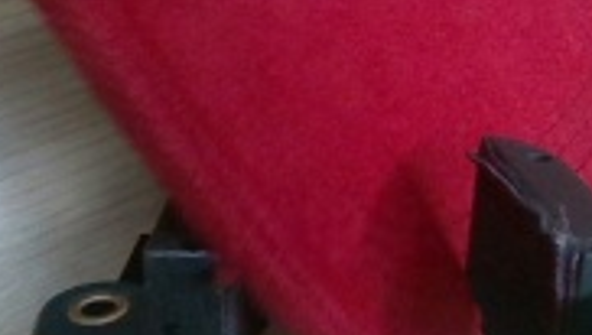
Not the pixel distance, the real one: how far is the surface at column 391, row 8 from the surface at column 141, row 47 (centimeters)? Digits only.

5.4

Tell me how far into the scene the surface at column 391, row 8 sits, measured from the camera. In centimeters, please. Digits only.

13.8

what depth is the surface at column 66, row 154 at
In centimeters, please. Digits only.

12.2

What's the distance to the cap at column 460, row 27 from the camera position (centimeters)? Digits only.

14.4

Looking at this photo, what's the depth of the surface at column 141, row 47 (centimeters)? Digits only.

10.5

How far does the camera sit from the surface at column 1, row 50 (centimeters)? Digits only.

12.4

